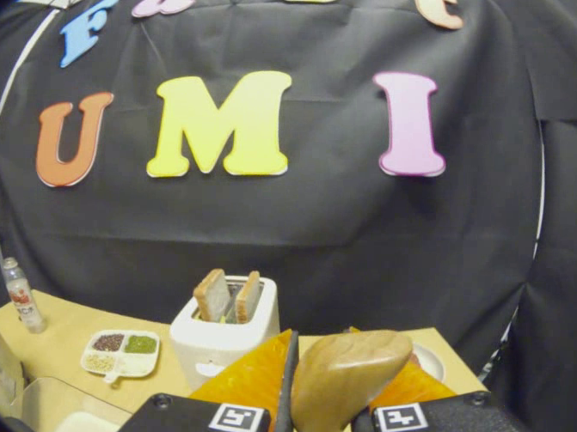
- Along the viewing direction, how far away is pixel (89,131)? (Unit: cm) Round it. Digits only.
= 59
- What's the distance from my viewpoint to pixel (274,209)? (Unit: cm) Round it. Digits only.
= 62
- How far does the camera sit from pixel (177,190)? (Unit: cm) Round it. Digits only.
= 62
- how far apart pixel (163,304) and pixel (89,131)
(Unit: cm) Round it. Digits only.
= 57
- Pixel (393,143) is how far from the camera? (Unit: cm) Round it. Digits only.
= 59
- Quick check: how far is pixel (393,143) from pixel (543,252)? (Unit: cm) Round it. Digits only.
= 56
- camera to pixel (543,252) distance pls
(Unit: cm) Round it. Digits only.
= 52
